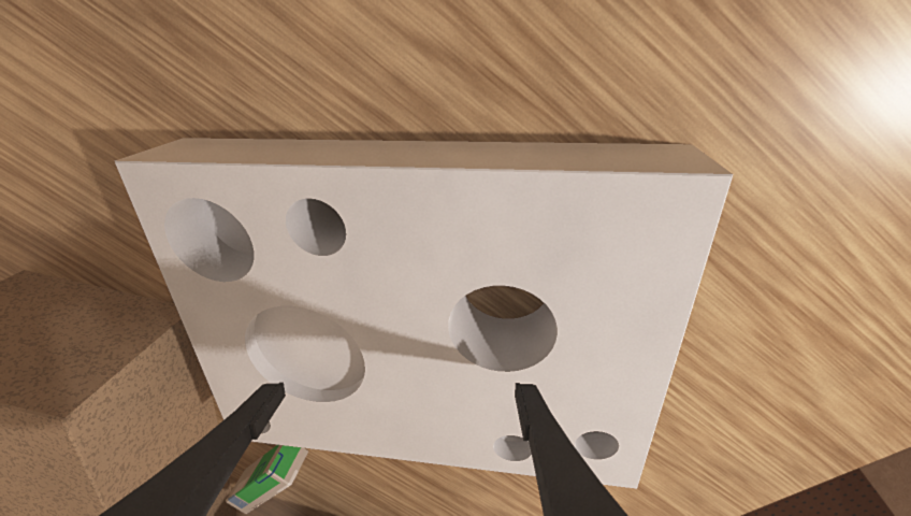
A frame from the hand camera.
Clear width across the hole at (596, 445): 0.7 inches
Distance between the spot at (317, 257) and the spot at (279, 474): 6.5 inches
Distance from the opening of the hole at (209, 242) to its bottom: 0.8 inches
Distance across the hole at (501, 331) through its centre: 1.6 inches
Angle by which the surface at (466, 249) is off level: 0°
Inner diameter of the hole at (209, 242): 1.4 inches
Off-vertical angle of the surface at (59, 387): 0°
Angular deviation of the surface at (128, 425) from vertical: 0°
